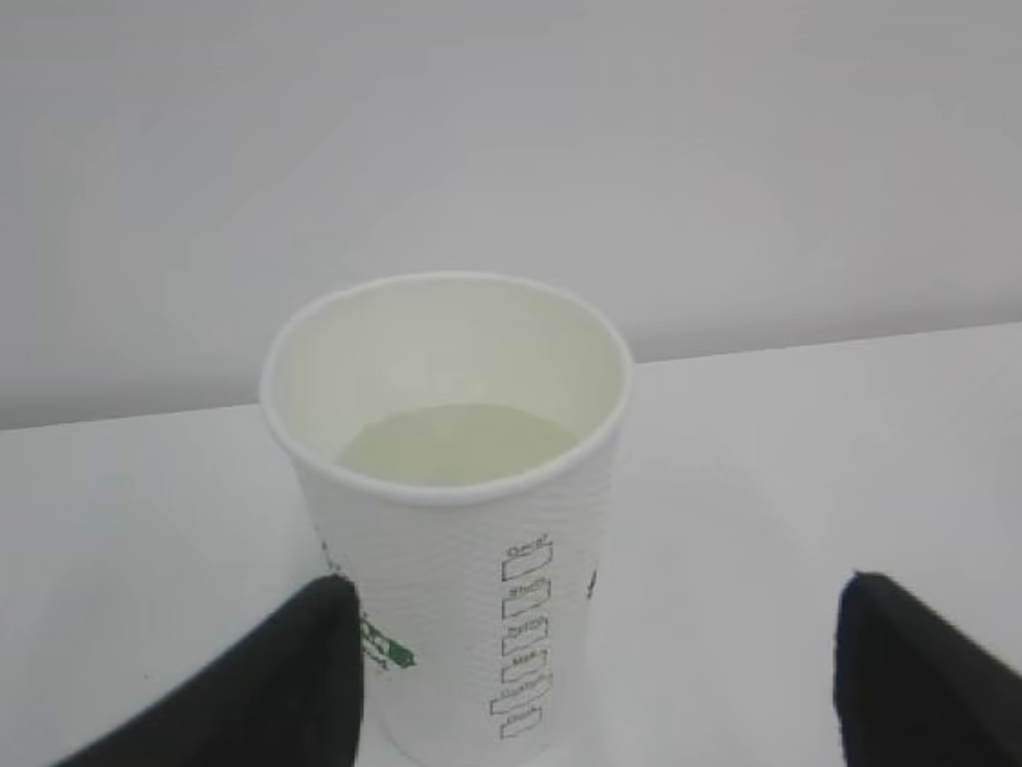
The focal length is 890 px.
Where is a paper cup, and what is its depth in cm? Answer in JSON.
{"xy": [450, 518], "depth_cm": 16.8}
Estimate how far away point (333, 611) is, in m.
0.105
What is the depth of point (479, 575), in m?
0.184
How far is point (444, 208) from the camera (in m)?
0.376
